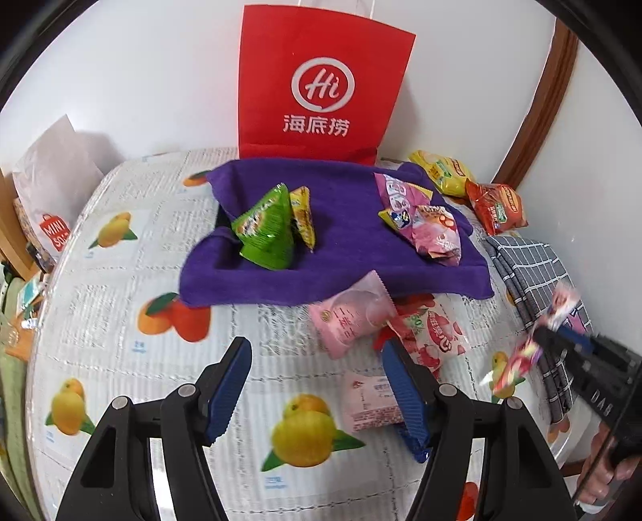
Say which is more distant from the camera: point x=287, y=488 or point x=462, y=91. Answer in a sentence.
The more distant is point x=462, y=91.
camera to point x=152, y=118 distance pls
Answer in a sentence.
The camera is 316mm from point x=152, y=118.
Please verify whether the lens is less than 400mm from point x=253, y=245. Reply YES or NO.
YES
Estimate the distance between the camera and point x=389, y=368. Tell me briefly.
About 103mm.
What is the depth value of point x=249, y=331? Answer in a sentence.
Point x=249, y=331 sits about 218mm away.
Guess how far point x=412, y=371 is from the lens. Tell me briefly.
Approximately 85mm.
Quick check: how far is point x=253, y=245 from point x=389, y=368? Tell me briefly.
Around 150mm, point to point.
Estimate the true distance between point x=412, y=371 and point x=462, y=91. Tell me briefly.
Around 587mm, point to point.
